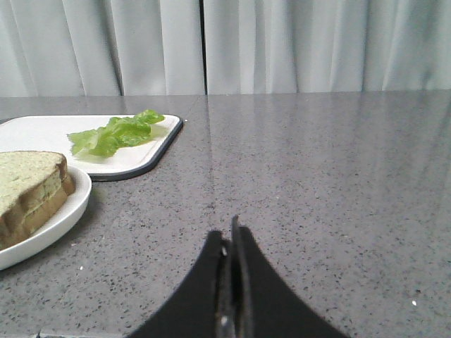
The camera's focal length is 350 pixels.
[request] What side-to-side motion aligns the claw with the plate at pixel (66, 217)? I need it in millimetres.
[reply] Roughly 129 mm to the left for the plate at pixel (66, 217).
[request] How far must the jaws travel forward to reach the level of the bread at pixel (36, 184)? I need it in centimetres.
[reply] Close to 17.1 cm.
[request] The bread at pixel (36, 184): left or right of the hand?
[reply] Easy: left.
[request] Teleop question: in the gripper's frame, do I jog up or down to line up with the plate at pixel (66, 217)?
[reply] For pointing at the plate at pixel (66, 217), the required vertical shift in the gripper frame is down.
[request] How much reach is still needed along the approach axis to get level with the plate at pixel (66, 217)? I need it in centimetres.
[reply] Looks like 14.7 cm.
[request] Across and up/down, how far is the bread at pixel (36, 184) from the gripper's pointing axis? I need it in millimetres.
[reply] In the tool frame, pointing the fingers straight at the bread at pixel (36, 184) calls for a shift of 162 mm to the left and 52 mm down.
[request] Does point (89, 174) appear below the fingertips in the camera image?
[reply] No.
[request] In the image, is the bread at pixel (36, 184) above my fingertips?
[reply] Yes.
